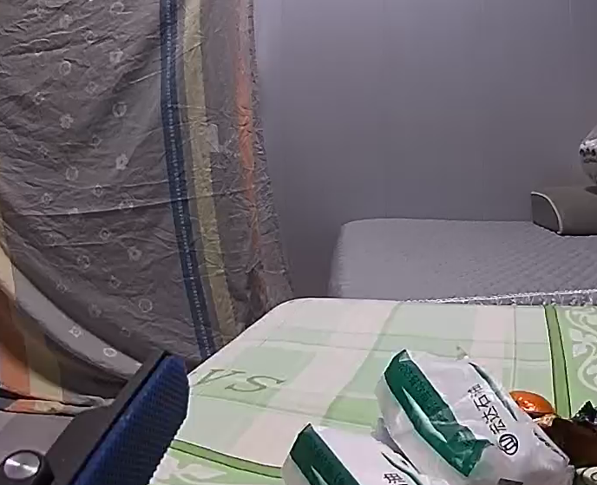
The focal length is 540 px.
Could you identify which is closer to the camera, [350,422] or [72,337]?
[350,422]

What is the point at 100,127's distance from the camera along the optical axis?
1.550m

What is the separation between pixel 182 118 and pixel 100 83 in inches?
11.77

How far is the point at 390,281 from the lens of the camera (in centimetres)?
134.9

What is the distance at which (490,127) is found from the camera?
2.004 m

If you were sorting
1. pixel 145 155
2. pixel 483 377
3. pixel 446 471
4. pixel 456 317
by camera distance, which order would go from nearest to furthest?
1. pixel 446 471
2. pixel 483 377
3. pixel 456 317
4. pixel 145 155

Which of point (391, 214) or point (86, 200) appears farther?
point (391, 214)

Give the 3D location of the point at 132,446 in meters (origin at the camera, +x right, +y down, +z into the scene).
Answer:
(-0.034, 0.039, 0.096)

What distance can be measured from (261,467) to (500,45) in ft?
6.482

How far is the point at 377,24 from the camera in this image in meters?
1.952

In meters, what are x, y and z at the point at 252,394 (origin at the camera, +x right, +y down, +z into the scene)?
(-0.054, 0.164, 0.566)

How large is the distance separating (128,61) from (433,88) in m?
1.163

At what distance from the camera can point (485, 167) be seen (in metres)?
2.040

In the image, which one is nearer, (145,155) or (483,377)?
(483,377)

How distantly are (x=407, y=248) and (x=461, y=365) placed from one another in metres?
1.306

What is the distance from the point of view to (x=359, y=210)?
2111mm

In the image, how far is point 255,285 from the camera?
1.640m

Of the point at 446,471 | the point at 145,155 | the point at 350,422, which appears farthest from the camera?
the point at 145,155

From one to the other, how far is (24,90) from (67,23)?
0.254m

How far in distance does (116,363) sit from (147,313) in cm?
20.9

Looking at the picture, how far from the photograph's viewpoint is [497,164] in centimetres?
203.4

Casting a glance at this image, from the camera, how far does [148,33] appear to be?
4.884ft

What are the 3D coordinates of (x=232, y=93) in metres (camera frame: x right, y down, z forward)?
(-0.205, -0.438, 1.549)
